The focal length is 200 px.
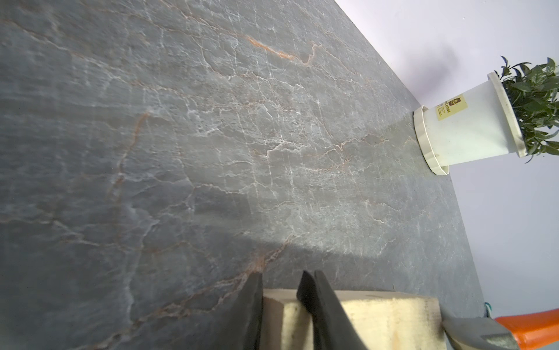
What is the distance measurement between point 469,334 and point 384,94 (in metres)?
0.332

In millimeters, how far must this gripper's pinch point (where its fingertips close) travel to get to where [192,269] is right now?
46

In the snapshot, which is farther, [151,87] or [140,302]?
[151,87]

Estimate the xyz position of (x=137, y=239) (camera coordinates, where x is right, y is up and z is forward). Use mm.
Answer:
(-65, -28, 88)

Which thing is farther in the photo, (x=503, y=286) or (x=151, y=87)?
(x=503, y=286)

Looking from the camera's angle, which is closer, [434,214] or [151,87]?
[151,87]

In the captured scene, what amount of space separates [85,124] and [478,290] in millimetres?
743

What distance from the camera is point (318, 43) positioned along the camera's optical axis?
244 millimetres

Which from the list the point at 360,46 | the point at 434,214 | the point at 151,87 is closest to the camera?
the point at 151,87

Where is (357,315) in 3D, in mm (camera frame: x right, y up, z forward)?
(44, -77, 114)

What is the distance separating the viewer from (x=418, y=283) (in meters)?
0.265

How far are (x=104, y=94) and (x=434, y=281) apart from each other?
429mm

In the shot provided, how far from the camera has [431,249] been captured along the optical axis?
12.96 inches

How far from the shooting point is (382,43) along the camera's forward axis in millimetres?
432

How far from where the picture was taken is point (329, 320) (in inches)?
2.57

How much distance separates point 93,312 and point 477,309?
2.158 ft

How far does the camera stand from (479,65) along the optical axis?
50.2 centimetres

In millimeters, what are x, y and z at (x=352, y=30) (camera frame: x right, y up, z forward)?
(121, 227, 336)

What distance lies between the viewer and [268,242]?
131mm

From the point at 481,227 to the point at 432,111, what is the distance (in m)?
0.355

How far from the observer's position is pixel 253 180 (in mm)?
135

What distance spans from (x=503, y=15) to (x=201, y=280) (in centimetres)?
69.9

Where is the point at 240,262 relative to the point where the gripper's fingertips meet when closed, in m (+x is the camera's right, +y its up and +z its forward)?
(-0.024, 0.001, 0.021)

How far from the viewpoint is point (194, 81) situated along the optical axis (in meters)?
0.125

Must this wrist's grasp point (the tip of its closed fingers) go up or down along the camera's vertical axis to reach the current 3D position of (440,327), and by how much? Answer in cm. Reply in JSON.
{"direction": "down", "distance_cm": 8.5}

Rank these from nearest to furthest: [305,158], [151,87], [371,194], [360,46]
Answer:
[151,87]
[305,158]
[371,194]
[360,46]

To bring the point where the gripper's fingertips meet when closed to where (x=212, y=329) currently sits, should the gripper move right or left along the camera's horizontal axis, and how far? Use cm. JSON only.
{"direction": "left", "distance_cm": 3.5}
